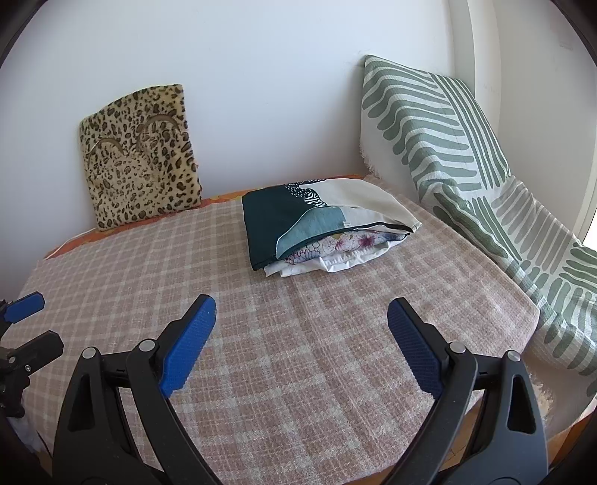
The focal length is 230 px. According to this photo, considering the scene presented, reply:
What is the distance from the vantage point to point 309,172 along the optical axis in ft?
2.410

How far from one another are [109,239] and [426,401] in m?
0.714

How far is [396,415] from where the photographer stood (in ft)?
0.516

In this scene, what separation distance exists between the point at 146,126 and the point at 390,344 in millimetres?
689

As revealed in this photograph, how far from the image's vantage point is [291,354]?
0.229m

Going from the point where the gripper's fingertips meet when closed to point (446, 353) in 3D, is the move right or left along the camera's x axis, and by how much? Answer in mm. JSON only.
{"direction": "right", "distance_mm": 51}

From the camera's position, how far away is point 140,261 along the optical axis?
14.61 inches

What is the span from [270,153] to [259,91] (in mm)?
195

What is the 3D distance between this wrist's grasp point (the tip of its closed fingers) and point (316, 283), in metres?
0.193

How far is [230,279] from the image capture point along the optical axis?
33.2 cm

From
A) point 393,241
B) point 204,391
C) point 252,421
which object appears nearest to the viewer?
point 252,421

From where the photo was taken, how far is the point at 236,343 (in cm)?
24.1

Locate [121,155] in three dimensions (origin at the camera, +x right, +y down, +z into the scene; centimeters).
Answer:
(-48.8, -22.0, 45.9)

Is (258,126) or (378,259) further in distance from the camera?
(258,126)

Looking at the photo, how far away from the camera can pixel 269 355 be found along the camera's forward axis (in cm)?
22.7

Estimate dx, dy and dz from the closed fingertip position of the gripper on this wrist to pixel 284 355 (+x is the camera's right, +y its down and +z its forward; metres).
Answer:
(-0.018, 0.094, 0.098)

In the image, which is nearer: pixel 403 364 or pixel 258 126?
pixel 403 364

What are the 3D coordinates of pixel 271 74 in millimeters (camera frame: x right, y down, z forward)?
(-82, -465, 542)

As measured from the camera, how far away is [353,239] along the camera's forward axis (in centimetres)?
32.0

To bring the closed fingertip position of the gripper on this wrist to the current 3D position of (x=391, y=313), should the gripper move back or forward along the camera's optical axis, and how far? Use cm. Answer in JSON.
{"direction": "back", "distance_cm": 2.5}

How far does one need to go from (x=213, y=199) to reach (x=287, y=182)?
9.75 inches

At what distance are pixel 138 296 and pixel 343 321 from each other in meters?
0.316

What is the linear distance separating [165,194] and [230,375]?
1.609 feet

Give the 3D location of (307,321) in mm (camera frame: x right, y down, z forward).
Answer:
(8, 103, 265)

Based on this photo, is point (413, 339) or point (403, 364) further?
point (403, 364)

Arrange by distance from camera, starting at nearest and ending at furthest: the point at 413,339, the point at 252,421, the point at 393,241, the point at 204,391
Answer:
the point at 413,339
the point at 252,421
the point at 204,391
the point at 393,241

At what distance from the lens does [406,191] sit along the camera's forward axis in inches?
23.33
